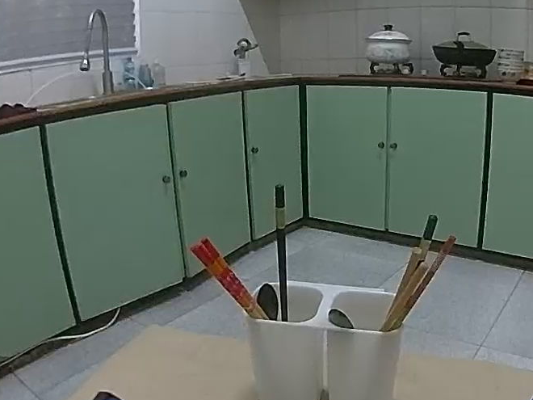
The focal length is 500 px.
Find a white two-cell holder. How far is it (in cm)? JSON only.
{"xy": [283, 348], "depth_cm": 46.6}
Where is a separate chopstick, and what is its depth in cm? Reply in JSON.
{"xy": [203, 250], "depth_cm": 40.2}
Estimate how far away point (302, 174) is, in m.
2.546
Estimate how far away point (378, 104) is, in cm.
220.6
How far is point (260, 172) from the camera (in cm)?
224.9
